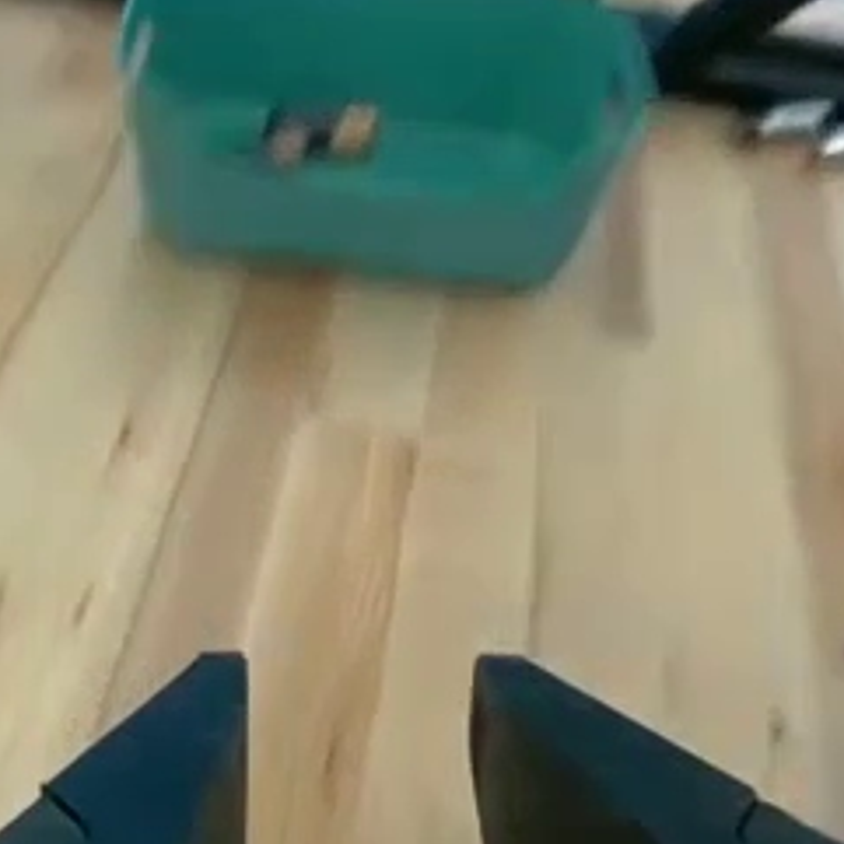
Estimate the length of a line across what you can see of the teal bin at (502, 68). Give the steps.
Real size ≈ 19.0 cm
Edges: (130, 93), (640, 134)
Size in pixels = √((640 - 130)² + (134 - 93)²) = 512 px
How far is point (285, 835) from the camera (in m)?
0.305
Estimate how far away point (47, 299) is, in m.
0.448
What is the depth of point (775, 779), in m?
0.330
